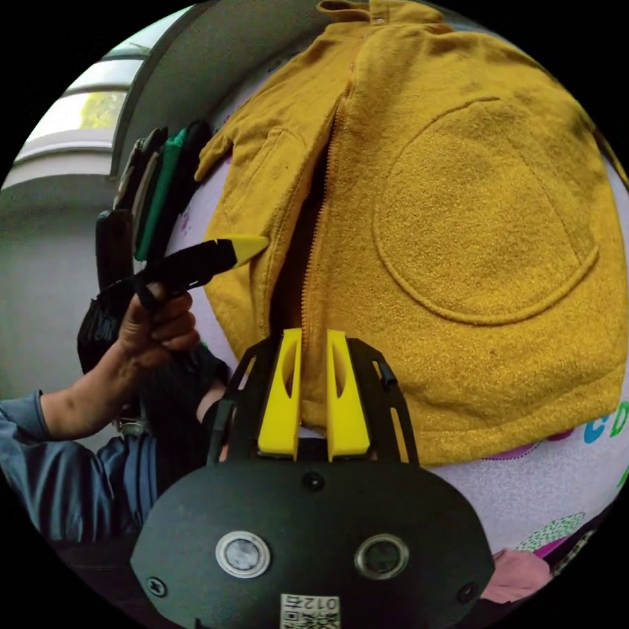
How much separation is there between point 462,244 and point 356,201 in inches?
3.22

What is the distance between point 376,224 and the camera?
0.418 ft

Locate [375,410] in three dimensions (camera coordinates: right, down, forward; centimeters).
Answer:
(2.4, 3.7, 6.7)

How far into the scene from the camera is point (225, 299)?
9.24 inches

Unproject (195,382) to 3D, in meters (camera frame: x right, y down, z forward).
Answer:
(-0.168, 0.092, 0.234)

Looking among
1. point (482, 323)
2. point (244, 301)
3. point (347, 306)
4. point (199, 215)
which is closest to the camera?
point (482, 323)

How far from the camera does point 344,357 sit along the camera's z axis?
0.09 m

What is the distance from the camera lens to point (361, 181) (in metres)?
0.13

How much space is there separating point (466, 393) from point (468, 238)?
0.09 m

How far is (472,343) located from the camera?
0.299 ft

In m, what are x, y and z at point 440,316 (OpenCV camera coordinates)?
(0.077, 0.000, 0.105)

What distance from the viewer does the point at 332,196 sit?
0.473 ft

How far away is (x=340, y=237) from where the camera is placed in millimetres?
145

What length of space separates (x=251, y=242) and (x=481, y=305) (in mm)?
162

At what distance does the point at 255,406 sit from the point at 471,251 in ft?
0.46

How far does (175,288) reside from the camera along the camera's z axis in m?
0.13

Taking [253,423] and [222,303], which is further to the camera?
[222,303]

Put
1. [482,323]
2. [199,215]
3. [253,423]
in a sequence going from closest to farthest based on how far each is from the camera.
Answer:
[253,423], [482,323], [199,215]

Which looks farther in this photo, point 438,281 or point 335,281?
point 335,281

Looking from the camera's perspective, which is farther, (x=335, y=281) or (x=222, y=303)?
(x=222, y=303)

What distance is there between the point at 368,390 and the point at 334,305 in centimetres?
8.4

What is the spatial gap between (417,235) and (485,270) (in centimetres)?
4.7

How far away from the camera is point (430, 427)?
0.10 meters
